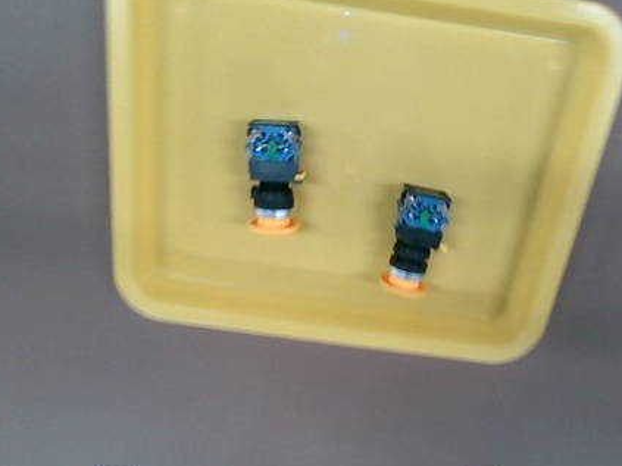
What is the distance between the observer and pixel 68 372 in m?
0.51

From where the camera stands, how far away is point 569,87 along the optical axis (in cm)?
39.8

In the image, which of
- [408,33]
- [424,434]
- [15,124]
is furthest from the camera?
[424,434]

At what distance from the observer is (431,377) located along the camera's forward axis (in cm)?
48.6

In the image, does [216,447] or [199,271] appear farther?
[216,447]

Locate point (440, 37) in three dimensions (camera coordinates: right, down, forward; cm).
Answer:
(8.9, -13.4, 39.8)

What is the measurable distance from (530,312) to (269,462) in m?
0.28

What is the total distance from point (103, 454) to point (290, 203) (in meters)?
0.33

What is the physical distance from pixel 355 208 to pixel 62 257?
9.48 inches

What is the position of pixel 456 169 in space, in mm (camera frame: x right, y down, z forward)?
(110, -47, 427)

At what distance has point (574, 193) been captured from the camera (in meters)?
0.40

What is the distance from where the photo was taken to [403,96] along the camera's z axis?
413 mm

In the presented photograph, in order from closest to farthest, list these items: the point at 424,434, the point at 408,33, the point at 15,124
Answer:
1. the point at 408,33
2. the point at 15,124
3. the point at 424,434

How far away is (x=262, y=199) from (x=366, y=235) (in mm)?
96

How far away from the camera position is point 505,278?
452 millimetres

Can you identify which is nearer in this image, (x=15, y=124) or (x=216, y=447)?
(x=15, y=124)

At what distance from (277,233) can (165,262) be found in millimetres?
108

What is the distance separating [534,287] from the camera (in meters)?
0.43

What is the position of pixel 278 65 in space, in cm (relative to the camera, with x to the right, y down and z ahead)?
(-2.2, -11.7, 41.1)

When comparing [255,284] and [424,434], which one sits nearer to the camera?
[255,284]

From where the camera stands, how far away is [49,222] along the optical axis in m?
0.46

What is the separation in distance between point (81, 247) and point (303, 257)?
17.9cm

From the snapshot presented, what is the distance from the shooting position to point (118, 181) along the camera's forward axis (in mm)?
420
